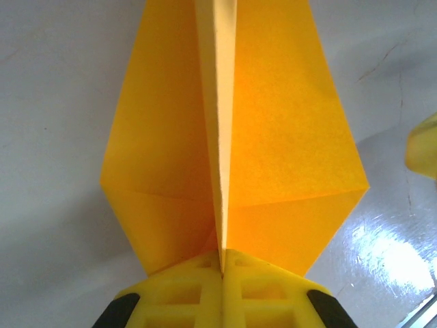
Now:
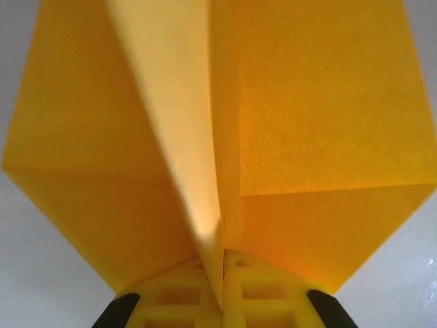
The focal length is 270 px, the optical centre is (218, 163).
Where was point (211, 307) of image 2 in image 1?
on the gripper
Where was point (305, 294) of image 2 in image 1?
on the gripper
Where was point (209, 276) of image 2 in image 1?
on the gripper
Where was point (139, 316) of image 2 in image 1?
on the gripper
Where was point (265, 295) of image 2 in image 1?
on the gripper
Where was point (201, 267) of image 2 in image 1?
on the gripper
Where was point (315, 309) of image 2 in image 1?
on the gripper
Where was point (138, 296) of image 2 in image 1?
on the gripper
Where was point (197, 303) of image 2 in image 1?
on the gripper
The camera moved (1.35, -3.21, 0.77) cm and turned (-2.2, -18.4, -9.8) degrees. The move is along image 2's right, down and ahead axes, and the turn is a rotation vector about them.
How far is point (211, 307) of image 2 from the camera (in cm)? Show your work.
In image 1: it moves with the camera, so can't triangulate
Depth ≈ 5.8 cm
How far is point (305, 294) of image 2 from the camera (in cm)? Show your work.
In image 1: it moves with the camera, so can't triangulate
Depth ≈ 6.2 cm
